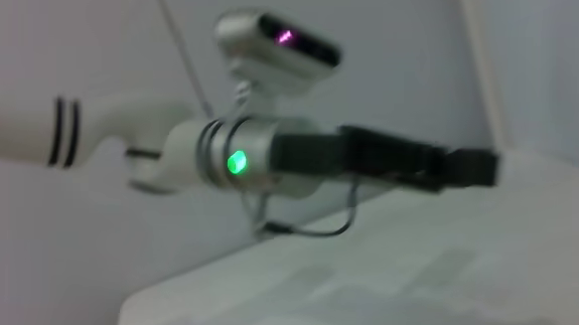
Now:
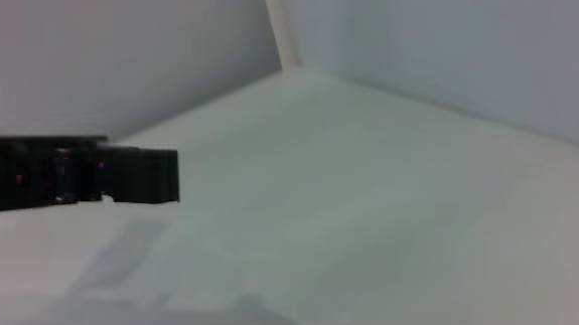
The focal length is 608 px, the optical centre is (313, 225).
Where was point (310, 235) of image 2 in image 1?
[508, 270]
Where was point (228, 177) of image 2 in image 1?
[444, 224]
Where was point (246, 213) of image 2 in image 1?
[457, 251]
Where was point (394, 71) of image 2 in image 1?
out of view
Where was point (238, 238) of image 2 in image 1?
[450, 268]
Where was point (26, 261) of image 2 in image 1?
[297, 273]
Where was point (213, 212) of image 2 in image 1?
[432, 249]
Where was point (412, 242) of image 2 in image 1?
out of view
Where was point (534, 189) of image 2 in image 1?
out of view
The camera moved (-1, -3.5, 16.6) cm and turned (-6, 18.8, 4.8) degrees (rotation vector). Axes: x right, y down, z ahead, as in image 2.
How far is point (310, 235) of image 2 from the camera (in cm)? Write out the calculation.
Same point in image 1: (508, 270)
Lens distortion: small
Corrected for the turn = (508, 270) rotated by (6, -18.8, -4.8) degrees = (302, 198)
Disparity in y = 198 - 235 = -37 px
Pixels from centre = 198 - 225 = -27 px
Depth = (focal length * move down - pixels from centre * move ahead) / disparity = (608 * (-3.5) - (-27) * 16.6) / (-37) = (-2128 - (-448.2)) / (-37) = -1679.8 / (-37) = 45.4 cm
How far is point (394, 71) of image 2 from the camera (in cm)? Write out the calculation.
Same point in image 1: out of view, so can't triangulate
Depth by eye: about 59.6 cm
